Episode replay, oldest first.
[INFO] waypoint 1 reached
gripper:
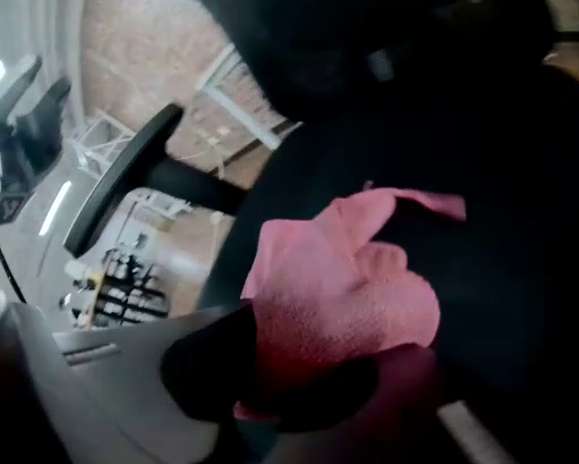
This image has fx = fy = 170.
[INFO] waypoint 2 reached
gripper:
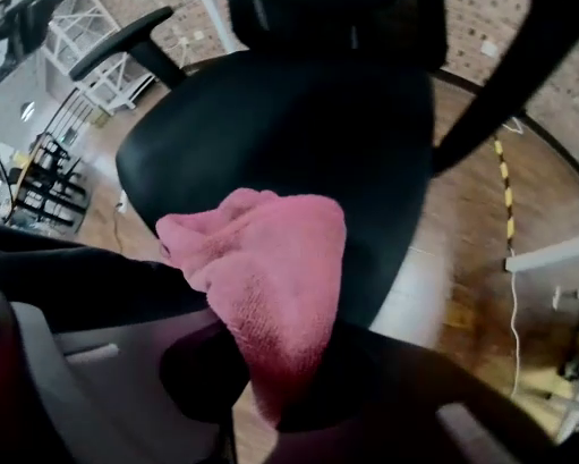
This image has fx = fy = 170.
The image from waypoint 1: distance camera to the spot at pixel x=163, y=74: 88.9 cm
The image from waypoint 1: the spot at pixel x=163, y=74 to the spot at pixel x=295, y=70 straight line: 171.6 cm
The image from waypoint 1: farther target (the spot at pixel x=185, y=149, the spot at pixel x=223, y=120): the spot at pixel x=185, y=149
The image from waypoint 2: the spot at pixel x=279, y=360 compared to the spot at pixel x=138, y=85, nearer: the spot at pixel x=279, y=360
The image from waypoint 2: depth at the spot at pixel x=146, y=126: 18.0 cm
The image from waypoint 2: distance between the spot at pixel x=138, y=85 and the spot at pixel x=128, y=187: 286.0 cm
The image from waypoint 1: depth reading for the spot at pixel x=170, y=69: 86.4 cm
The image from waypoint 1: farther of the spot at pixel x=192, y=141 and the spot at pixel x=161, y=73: the spot at pixel x=192, y=141
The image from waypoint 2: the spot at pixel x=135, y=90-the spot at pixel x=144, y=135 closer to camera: the spot at pixel x=144, y=135
